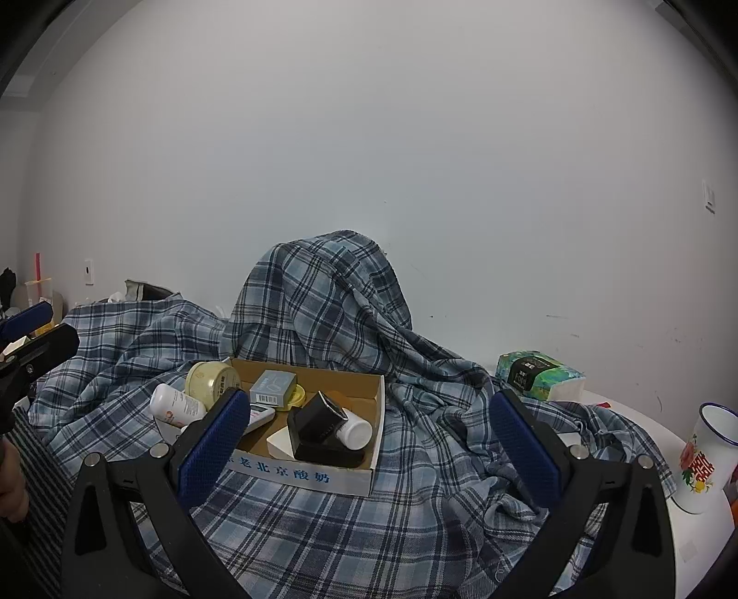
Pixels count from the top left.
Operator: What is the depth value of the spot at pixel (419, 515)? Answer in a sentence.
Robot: Looking through the camera, the spot at pixel (419, 515) is about 0.193 m away.
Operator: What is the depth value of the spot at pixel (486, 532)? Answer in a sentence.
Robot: Looking through the camera, the spot at pixel (486, 532) is about 0.157 m away.
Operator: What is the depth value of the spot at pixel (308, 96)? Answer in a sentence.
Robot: Looking through the camera, the spot at pixel (308, 96) is about 0.454 m away.
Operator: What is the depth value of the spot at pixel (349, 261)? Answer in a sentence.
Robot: Looking through the camera, the spot at pixel (349, 261) is about 0.376 m away.
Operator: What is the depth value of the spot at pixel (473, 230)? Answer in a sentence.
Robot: Looking through the camera, the spot at pixel (473, 230) is about 0.477 m away.
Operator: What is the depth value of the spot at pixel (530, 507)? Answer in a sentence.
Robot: Looking through the camera, the spot at pixel (530, 507) is about 0.159 m away.
